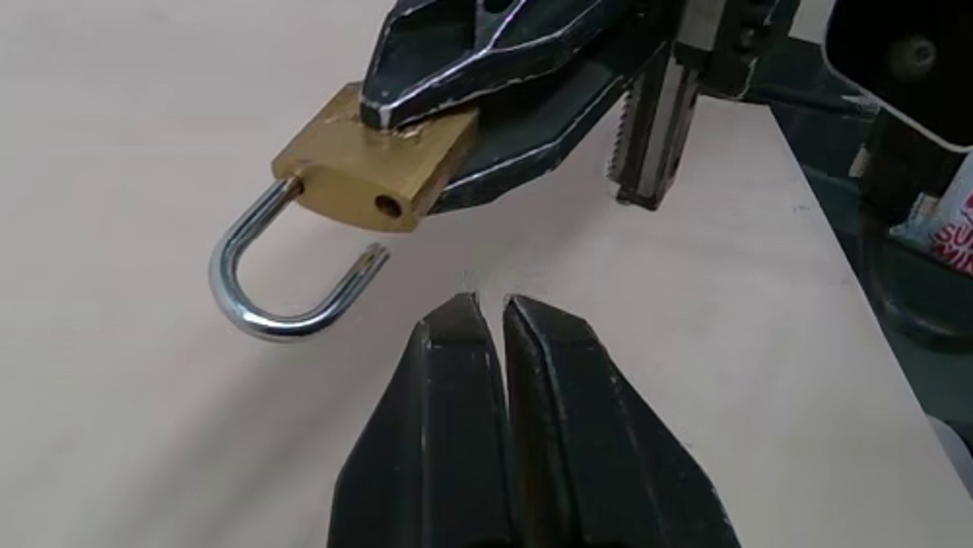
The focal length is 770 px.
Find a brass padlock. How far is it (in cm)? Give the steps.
Pixel: (366, 177)
Opposite edges: (290, 142), (450, 174)
Apparent size = √((450 − 290)² + (174 − 142)²) = 163 px
True size ≈ 2.3 cm
Distance = focal length × true size ÷ apparent size = 770 × 2.3 ÷ 163 = 10.9 cm
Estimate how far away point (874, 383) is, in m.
0.269
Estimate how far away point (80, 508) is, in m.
0.194
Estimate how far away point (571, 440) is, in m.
0.067
